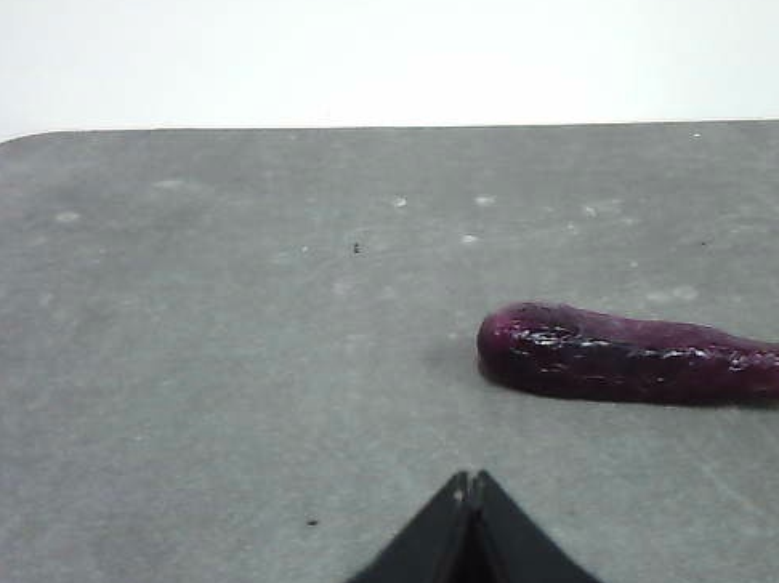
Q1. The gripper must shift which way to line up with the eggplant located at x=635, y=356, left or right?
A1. Right

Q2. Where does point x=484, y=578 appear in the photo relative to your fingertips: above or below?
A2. Below

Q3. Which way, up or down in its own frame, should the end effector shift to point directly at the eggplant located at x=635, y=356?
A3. Down

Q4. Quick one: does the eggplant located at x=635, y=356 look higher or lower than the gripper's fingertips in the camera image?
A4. Higher

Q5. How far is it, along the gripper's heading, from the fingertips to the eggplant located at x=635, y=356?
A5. 7.8 in

